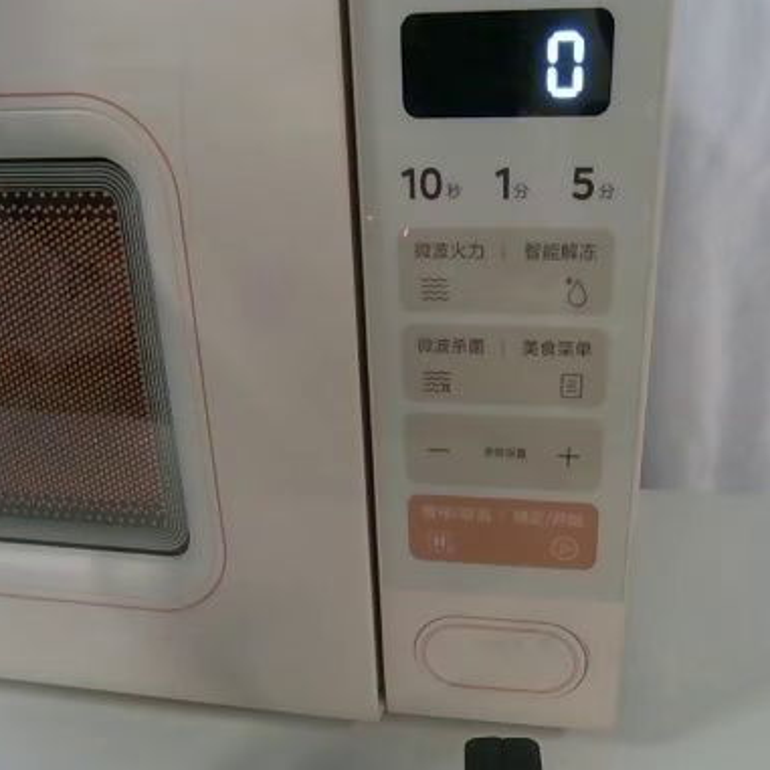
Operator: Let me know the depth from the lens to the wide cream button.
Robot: Roughly 0.266 m.
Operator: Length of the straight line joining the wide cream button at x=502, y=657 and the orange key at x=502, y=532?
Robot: Roughly 0.047 m.
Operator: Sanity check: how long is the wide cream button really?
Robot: Roughly 0.057 m.
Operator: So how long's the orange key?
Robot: Roughly 0.058 m.
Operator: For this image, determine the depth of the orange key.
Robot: Roughly 0.247 m.
